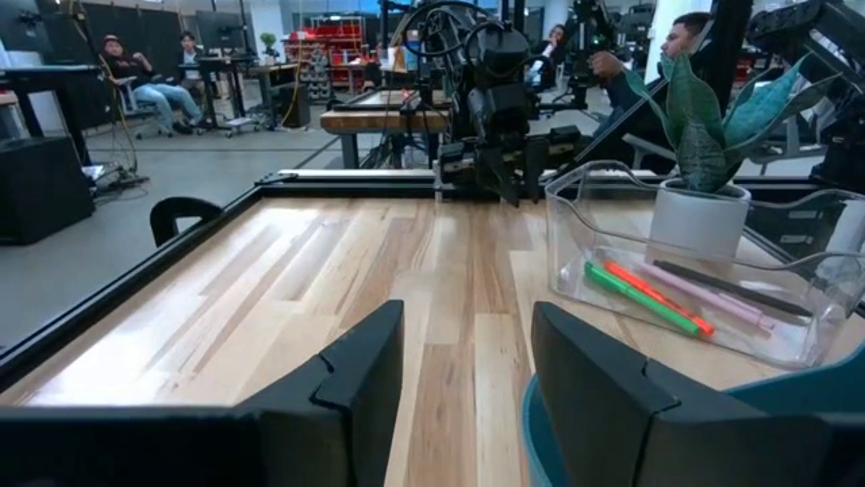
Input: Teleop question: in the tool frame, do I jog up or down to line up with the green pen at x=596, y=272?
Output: down
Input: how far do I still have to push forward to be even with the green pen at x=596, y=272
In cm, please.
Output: 32.9
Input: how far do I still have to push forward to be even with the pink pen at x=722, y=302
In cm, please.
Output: 28.7
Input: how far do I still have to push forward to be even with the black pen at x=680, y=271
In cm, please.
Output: 32.4
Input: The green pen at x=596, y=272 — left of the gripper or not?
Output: No.
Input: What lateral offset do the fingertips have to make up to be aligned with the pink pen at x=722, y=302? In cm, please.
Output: 27.1 to the right
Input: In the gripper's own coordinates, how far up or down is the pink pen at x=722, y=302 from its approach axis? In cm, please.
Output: 14.1 down
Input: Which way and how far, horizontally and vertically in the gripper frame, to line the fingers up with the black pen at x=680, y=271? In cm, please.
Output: 24.5 to the right and 12.3 down
